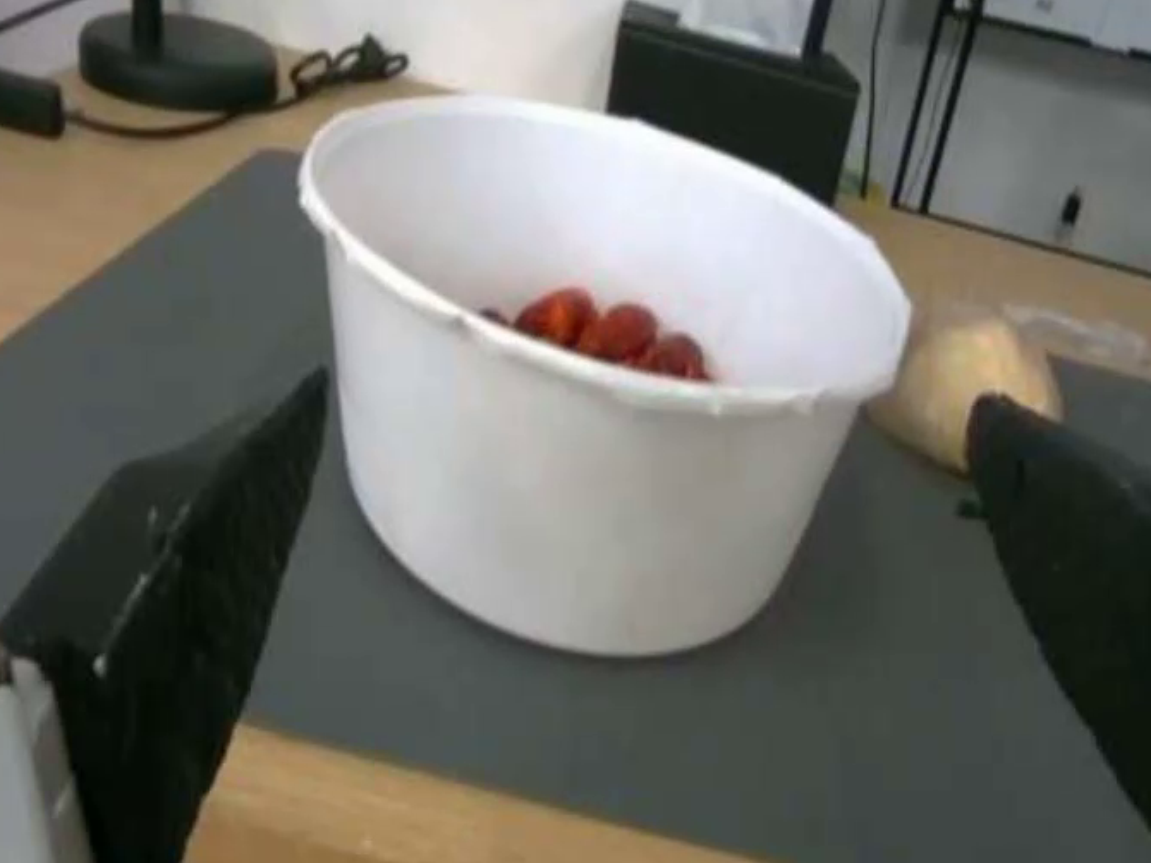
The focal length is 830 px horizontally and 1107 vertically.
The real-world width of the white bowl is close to seven inches.
